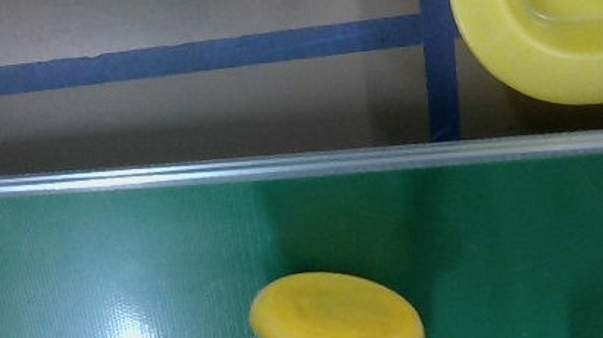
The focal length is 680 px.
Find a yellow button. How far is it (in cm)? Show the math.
Position in the image: (327, 324)
Endpoints: (252, 325), (421, 325)
Span in pixels = 421 - 252 = 169 px
Real span ≈ 3.9 cm
Distance = focal length * real span / span in pixels = 680 * 3.9 / 169 = 15.7 cm
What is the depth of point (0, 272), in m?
0.178
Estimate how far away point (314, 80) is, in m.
0.230
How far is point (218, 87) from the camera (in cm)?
23.4
